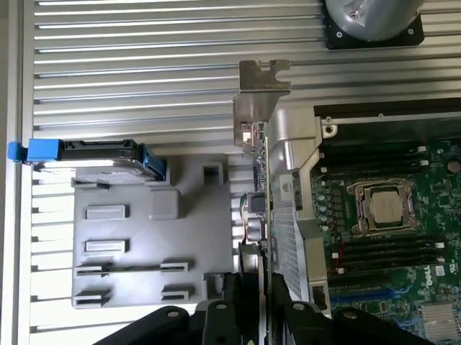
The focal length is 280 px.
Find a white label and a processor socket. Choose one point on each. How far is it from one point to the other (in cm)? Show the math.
White label: at (439, 269), depth ≈ 39.3 cm
Processor socket: at (385, 201), depth ≈ 39.6 cm
Gap across the image ≈ 12.2 cm
Depth gap = 39.6 − 39.3 = 0.3 cm
Straight-line distance = √(gap across the image² + depth gap²) = √(12.2² + 0.3²) = 12.2 cm
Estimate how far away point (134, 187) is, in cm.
40.4
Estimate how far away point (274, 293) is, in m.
0.113
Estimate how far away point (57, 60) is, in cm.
43.5
